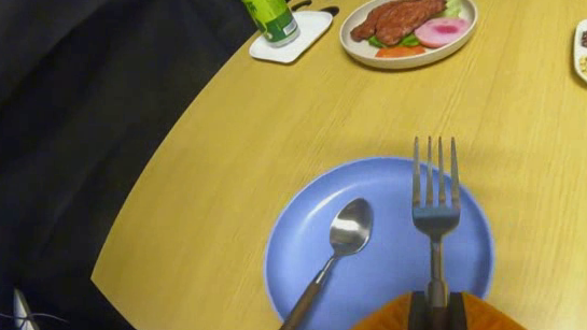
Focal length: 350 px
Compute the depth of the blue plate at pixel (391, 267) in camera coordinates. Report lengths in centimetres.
approx. 29.4 cm
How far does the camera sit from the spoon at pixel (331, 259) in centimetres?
approx. 32.0 cm
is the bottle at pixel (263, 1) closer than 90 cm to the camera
yes
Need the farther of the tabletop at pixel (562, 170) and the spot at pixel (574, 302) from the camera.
the tabletop at pixel (562, 170)
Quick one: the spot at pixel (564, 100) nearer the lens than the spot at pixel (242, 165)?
yes
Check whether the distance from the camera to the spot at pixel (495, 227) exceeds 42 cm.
no
